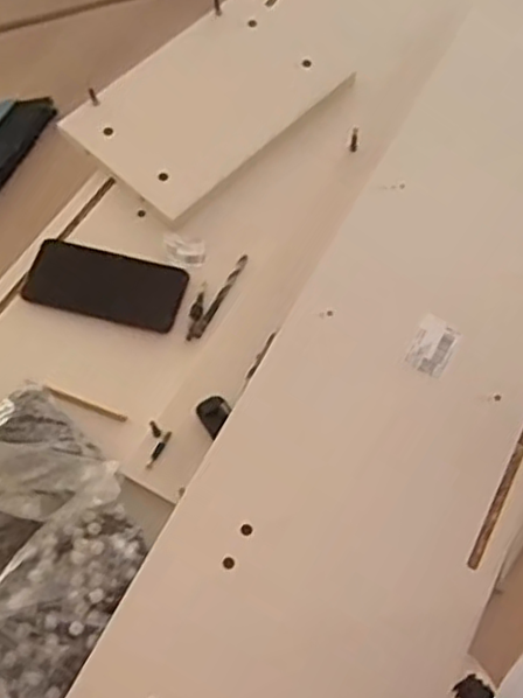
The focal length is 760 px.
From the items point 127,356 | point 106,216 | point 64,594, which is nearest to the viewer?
point 64,594

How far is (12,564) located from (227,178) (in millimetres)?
469

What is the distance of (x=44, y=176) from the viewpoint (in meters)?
1.890

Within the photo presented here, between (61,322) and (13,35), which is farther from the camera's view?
(13,35)

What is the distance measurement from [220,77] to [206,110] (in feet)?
0.163

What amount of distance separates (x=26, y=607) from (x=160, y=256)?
38.3 cm

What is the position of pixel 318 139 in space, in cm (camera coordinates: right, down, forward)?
(6.6, -23.6, 88.1)

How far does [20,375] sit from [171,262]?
0.193m

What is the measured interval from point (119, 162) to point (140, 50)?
4.234 ft

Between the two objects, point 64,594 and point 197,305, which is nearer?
point 64,594

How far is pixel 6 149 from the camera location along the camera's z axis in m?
1.876

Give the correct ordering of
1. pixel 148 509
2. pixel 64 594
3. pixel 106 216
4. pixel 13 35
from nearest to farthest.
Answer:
pixel 64 594
pixel 148 509
pixel 106 216
pixel 13 35

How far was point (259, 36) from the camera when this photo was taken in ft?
3.115

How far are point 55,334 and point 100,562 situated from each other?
0.259m

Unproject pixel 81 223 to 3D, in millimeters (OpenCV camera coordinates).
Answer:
(-195, -134, 861)

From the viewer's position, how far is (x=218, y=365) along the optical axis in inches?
30.11

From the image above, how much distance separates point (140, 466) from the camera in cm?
72.1

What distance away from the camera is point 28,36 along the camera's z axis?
6.283 ft

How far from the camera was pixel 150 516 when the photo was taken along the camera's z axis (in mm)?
695

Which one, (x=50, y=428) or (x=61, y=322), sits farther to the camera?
(x=61, y=322)

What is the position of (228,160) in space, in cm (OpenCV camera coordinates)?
(-3.6, -21.2, 88.9)

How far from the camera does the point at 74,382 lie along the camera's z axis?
77.6cm

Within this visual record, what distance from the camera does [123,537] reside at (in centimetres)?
67.1
